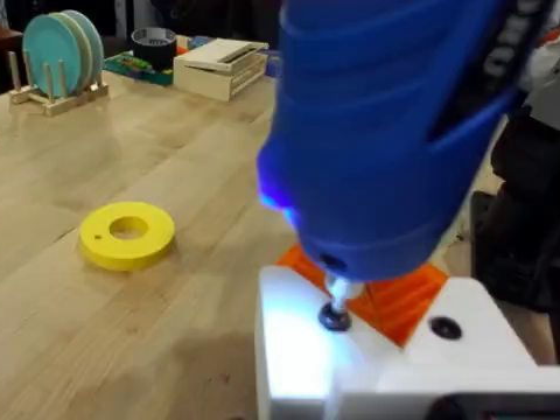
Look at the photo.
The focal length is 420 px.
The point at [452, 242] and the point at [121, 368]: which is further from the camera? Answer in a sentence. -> Between the point at [121, 368] and the point at [452, 242], the one that lies farther from the camera is the point at [452, 242].
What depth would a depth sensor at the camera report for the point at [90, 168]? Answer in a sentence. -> The camera is separated from the point at [90, 168] by 0.505 m.
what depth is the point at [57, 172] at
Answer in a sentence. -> The camera sees the point at [57, 172] at a depth of 0.487 m.
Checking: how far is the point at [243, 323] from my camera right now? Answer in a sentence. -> In this image, the depth of the point at [243, 323] is roughly 0.351 m.
